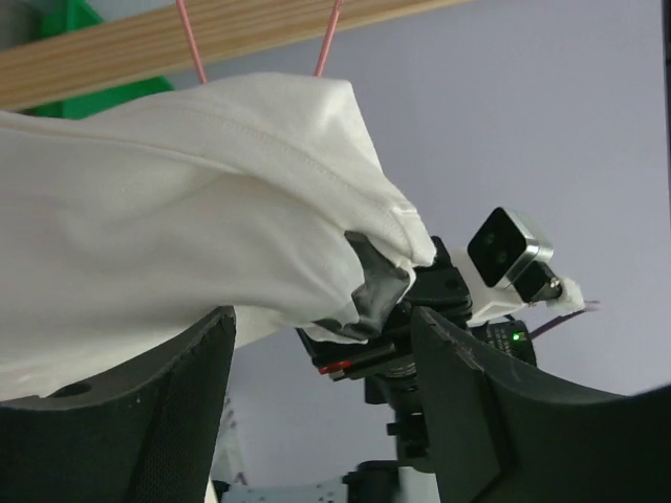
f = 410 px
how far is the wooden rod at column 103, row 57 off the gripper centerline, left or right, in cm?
18.9 cm left.

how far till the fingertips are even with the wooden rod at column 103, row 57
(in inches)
10.4 in.

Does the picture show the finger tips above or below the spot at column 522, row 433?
Above.

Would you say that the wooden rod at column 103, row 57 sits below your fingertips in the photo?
No.

